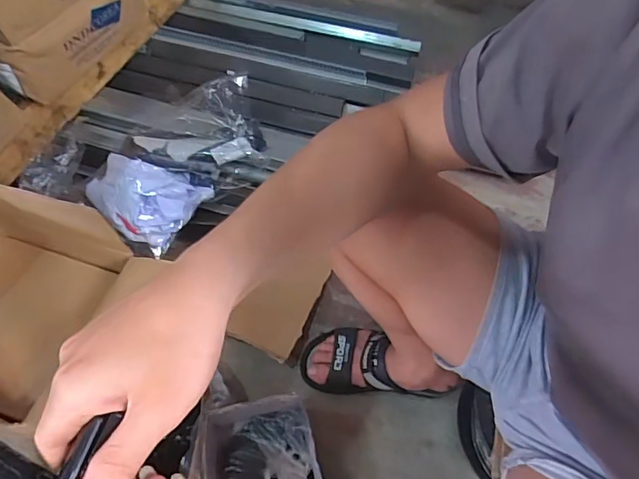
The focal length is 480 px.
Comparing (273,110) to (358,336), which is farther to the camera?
(273,110)

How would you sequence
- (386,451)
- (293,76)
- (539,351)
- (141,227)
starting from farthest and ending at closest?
(293,76)
(141,227)
(386,451)
(539,351)

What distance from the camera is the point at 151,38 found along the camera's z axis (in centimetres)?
107.2

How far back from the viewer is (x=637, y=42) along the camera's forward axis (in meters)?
0.241

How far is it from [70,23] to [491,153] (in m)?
0.786

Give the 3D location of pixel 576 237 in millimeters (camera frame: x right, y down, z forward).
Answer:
(174, -2, 322)

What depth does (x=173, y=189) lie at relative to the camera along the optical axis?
833 mm

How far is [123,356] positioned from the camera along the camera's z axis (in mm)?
249

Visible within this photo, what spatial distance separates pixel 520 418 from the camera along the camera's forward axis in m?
0.535

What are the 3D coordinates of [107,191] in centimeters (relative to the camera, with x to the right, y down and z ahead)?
(-36.9, -8.4, 83.0)

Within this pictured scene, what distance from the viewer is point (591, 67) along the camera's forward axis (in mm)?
260

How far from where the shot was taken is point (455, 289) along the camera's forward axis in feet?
1.679

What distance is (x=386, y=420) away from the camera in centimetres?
75.2

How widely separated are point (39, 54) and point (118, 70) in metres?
0.263

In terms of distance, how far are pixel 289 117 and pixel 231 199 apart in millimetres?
239

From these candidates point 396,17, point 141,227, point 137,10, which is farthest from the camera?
point 396,17

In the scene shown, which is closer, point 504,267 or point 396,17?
point 504,267

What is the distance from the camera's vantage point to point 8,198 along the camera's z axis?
0.671 meters

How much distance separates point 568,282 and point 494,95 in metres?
0.146

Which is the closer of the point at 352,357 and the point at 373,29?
the point at 352,357

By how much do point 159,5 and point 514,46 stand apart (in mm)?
984

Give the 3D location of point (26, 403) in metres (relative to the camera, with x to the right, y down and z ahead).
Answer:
(-0.444, 0.248, 0.721)

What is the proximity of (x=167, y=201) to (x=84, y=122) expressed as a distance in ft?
0.999
